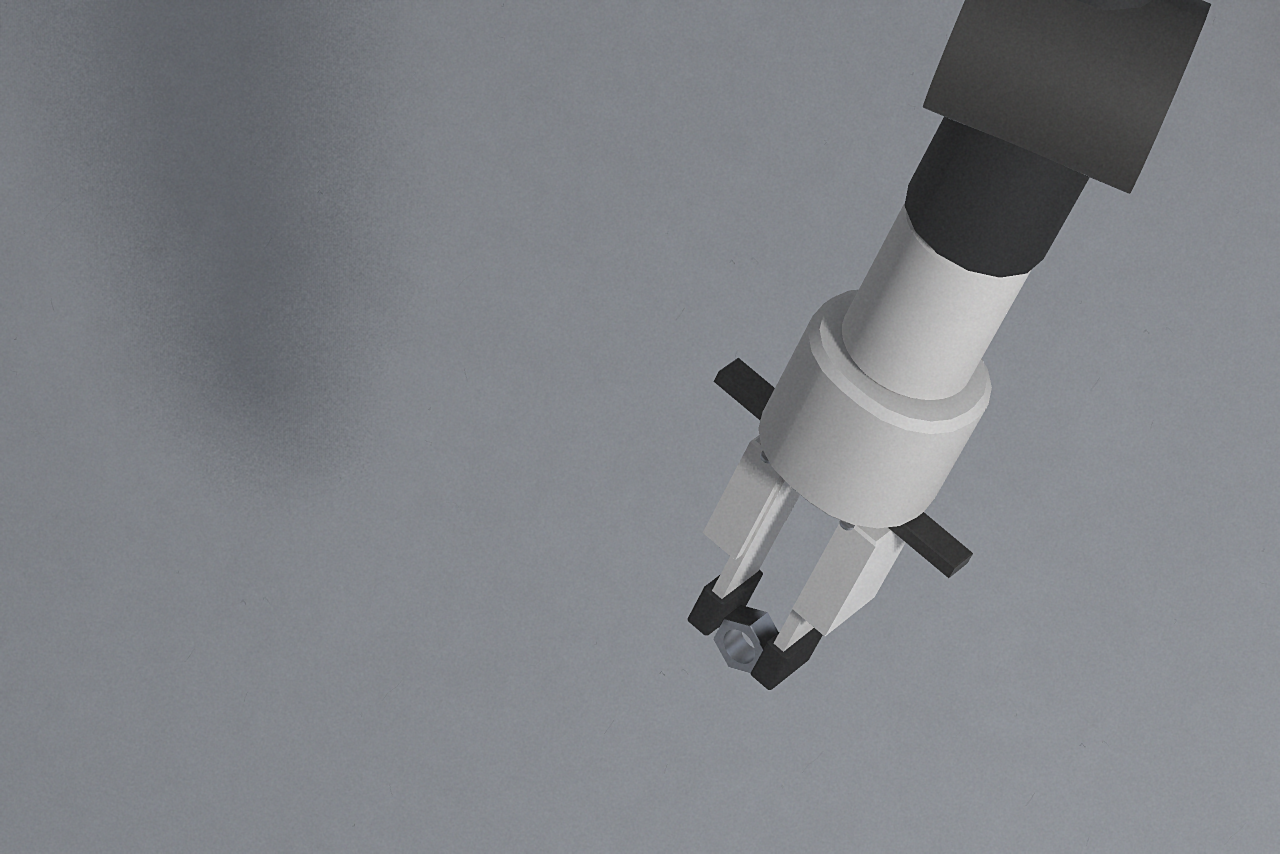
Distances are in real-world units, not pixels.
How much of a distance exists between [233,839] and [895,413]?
536mm

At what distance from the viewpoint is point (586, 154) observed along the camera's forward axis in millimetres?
1814

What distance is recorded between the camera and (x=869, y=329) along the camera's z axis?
4.335 feet

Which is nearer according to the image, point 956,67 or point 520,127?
point 956,67

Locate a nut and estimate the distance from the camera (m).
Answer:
[734,639], 1.446 m

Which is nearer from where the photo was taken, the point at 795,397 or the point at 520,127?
the point at 795,397

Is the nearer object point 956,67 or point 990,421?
point 956,67

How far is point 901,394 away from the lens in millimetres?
1327

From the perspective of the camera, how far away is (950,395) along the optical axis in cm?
133.4

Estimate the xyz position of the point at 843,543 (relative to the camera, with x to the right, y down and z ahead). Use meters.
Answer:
(0.066, 0.038, 1.375)

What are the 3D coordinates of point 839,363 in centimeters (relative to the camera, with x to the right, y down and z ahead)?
(6.2, -2.0, 133.2)

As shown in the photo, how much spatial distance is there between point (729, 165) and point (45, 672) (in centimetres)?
35.8

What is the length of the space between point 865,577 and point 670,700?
40.1 centimetres

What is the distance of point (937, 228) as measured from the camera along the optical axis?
128.5cm

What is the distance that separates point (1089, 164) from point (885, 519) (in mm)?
162

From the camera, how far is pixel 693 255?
5.930ft

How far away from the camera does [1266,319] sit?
1.80 meters

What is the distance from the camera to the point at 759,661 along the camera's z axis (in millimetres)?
1425
